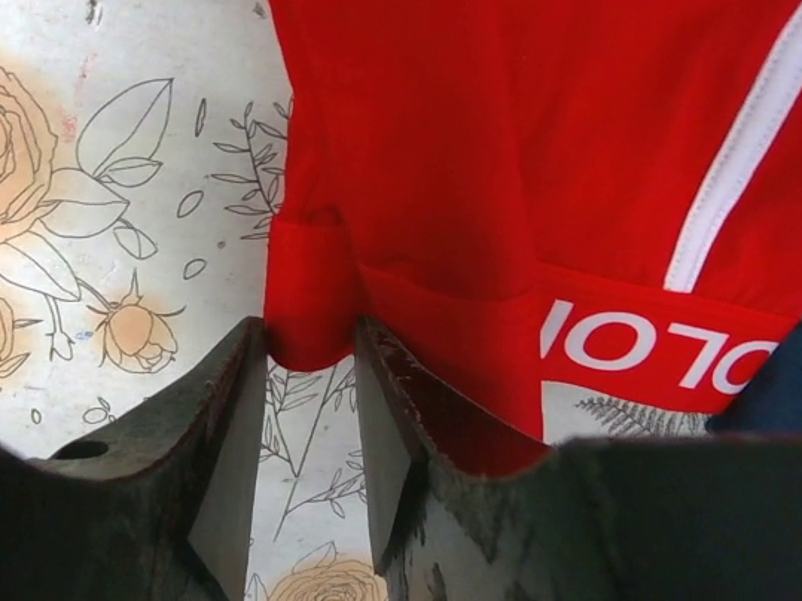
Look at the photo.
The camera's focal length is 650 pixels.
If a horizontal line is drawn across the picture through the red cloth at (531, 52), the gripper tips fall below it.
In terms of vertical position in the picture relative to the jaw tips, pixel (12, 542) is further down.
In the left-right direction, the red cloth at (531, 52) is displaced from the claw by 0.046 m to the right.
